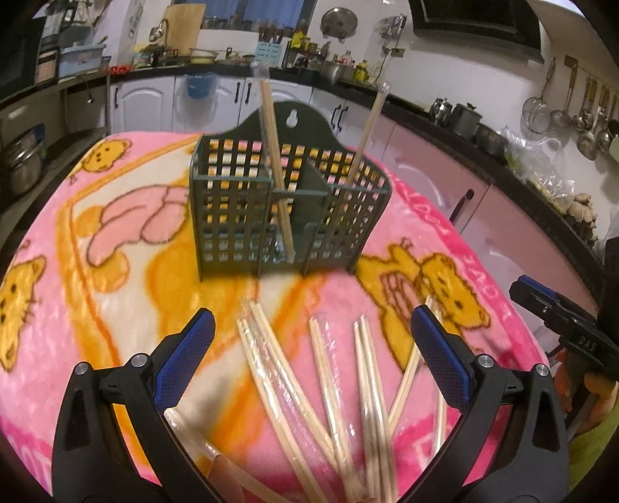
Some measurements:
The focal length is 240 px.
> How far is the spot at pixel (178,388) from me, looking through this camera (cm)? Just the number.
6.7
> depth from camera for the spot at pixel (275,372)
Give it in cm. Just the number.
17.0
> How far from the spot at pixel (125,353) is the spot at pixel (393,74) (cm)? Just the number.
188.4
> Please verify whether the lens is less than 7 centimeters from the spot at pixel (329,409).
no
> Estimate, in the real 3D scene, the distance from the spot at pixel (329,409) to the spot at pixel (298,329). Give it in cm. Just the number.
7.9
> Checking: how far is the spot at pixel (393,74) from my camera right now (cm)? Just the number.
128.3
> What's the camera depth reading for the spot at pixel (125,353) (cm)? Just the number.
13.8
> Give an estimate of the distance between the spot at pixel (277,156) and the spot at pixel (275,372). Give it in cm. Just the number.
18.8
